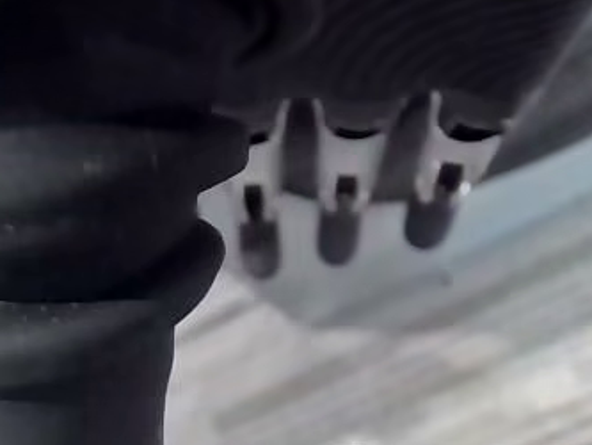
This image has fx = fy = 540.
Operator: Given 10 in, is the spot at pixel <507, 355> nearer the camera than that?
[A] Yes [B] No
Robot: [B] No
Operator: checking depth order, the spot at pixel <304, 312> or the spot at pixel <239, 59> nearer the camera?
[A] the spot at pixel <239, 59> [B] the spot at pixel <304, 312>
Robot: [A] the spot at pixel <239, 59>
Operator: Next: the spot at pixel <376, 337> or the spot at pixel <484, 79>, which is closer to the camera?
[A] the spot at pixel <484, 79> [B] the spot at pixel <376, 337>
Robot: [A] the spot at pixel <484, 79>
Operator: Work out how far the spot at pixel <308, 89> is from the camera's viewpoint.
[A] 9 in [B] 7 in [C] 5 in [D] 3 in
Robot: [D] 3 in
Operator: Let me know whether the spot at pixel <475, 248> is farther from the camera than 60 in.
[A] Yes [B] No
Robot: [B] No
